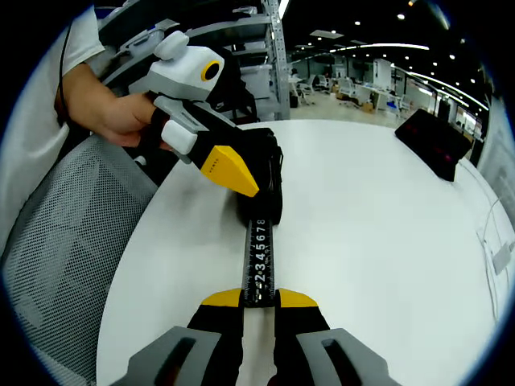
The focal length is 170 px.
The blade has a width of 2.3 cm.
Of the case and the blade, the camera is closer to the blade.
The blade at (259, 262) and the case at (269, 193) are 7.0 cm apart.
